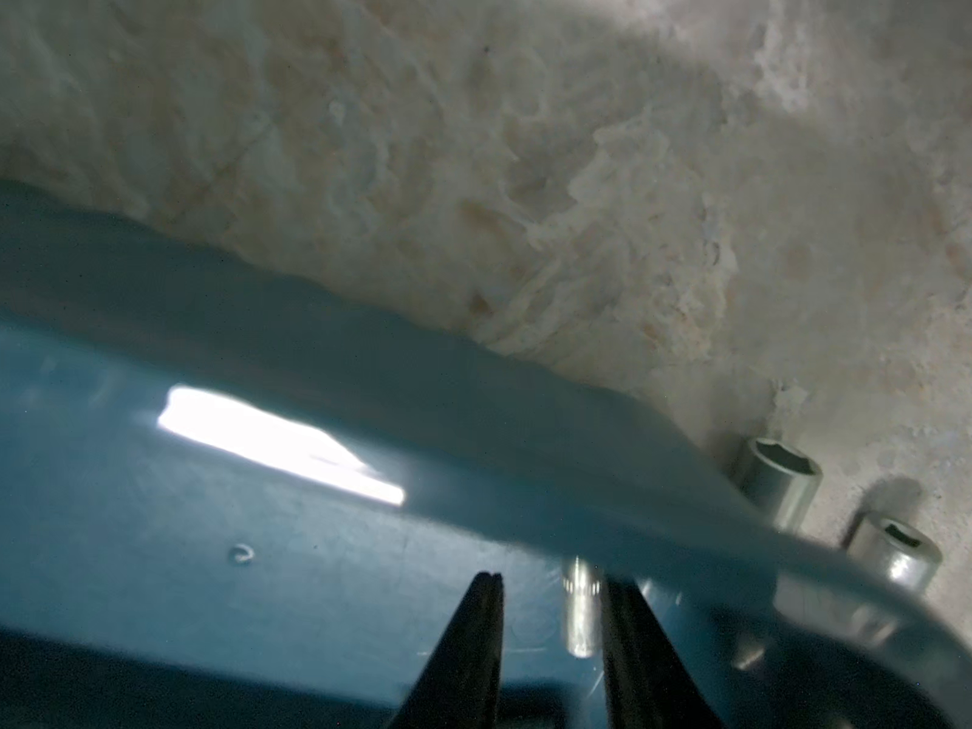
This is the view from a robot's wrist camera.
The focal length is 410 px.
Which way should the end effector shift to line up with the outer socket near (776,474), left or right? right
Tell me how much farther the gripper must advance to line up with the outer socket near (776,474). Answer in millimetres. 11 millimetres
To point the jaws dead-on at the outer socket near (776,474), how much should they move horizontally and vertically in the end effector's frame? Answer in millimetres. right by 53 millimetres, up by 24 millimetres
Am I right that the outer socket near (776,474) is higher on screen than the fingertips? yes
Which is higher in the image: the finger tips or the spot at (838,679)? the finger tips
